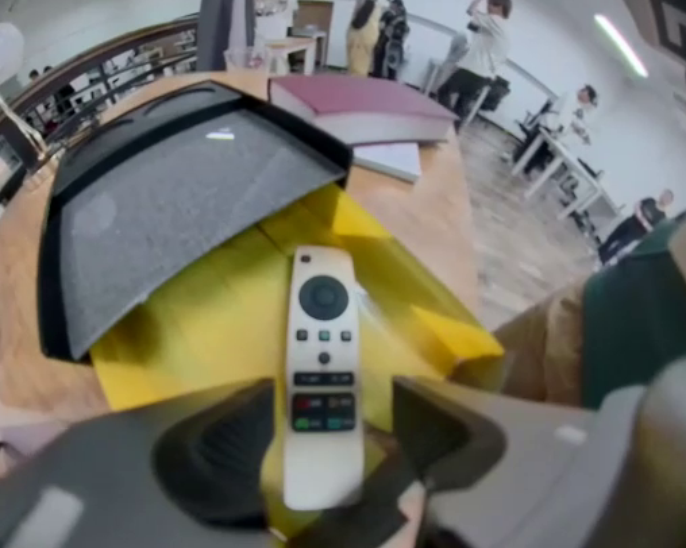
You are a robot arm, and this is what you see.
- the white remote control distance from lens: 12.2 centimeters
